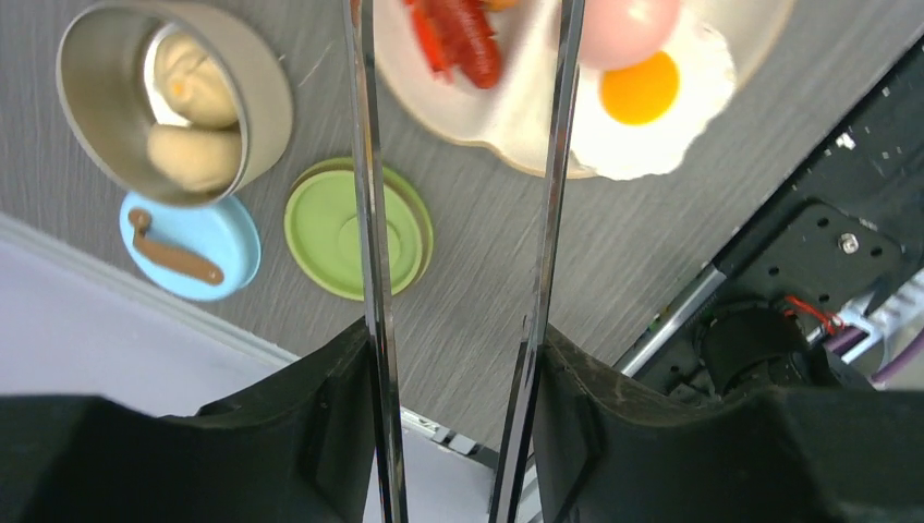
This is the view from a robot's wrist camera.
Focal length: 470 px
Q1. If you traced a finger across the picture starting from its left side, would it hit the sausage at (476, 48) after the green lid?
Options: yes | no
A1. yes

Q2. If I want a cropped picture showing the sausage without the pink egg at (627, 24), should I cut from the left or right side?
Options: left | right
A2. right

Q3. Would the pink egg at (627, 24) need a longer hook than the green lid to pull it in to the camera?
Options: yes | no
A3. no

Q4. Does the pink egg at (627, 24) lie within pixel columns 0 to width / 2?
Options: no | yes
A4. no

Q5. Would nudging the green lid a little to the left in the camera's view make the gap between the green lid and the gripper larger or smaller?
Options: smaller | larger
A5. larger

